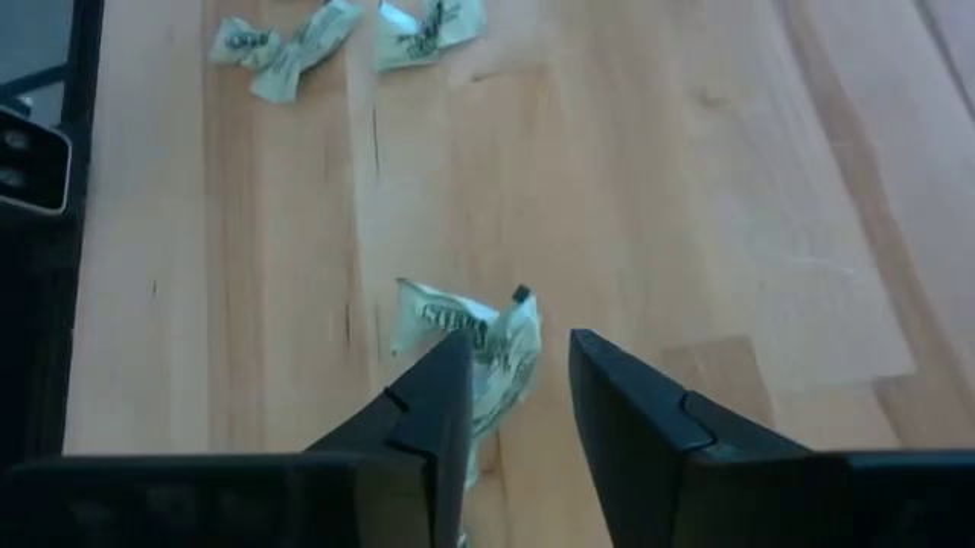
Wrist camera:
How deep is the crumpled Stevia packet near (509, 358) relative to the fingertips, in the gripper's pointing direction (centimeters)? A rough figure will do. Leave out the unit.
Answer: 5
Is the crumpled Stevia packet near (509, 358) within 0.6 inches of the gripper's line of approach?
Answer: No
